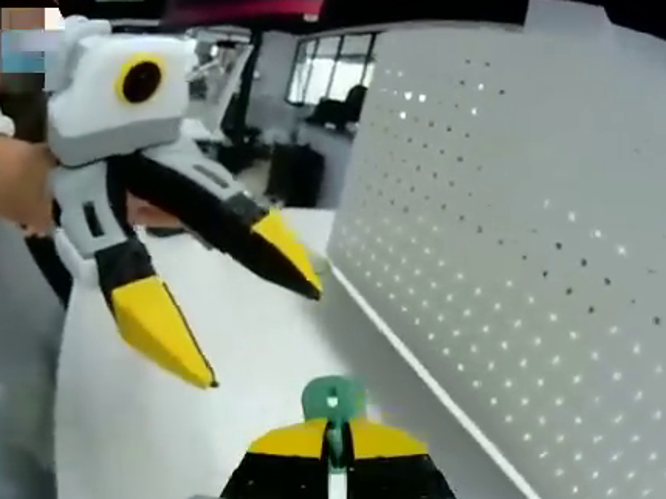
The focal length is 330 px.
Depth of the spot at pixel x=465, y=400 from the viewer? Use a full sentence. The spot at pixel x=465, y=400 has a depth from the camera of 291 mm.
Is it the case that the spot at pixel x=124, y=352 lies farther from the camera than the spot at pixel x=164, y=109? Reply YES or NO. YES
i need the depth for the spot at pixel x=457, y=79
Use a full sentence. The z-distance from the camera to the spot at pixel x=457, y=79 is 288 mm.
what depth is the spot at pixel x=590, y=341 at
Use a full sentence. As far as I can tell, the spot at pixel x=590, y=341 is 185 mm from the camera.
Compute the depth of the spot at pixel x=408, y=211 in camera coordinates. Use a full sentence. The spot at pixel x=408, y=211 is at a depth of 367 mm.
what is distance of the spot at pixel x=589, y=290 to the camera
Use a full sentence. The spot at pixel x=589, y=290 lies at roughly 189 mm from the camera.
